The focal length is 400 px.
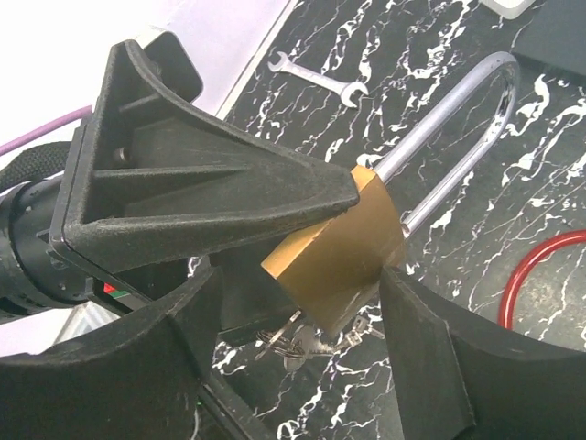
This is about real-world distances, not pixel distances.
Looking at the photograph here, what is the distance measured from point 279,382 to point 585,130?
46.4cm

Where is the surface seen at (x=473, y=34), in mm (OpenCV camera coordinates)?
(227, -233, 489)

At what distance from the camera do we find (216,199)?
12.5cm

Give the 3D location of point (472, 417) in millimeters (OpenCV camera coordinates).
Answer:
(32, 35, 68)

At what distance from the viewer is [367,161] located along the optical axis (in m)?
0.521

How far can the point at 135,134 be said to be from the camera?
0.489ft

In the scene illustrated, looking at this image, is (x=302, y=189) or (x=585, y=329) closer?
(x=302, y=189)

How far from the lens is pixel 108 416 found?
63 mm

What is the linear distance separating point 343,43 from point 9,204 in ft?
1.707

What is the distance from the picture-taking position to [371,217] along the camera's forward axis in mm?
125

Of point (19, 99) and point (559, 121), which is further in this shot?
point (19, 99)

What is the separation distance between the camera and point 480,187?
17.69 inches

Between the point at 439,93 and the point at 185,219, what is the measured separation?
1.531ft

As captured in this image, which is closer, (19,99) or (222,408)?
(19,99)

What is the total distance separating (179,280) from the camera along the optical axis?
0.166 metres

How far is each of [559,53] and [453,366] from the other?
0.474m

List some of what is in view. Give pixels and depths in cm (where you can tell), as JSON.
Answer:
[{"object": "keys", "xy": [298, 344]}, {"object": "padlock", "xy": [339, 252], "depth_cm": 12.4}, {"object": "small wrench", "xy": [320, 81], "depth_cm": 57.7}]

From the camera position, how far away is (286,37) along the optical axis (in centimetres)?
62.9
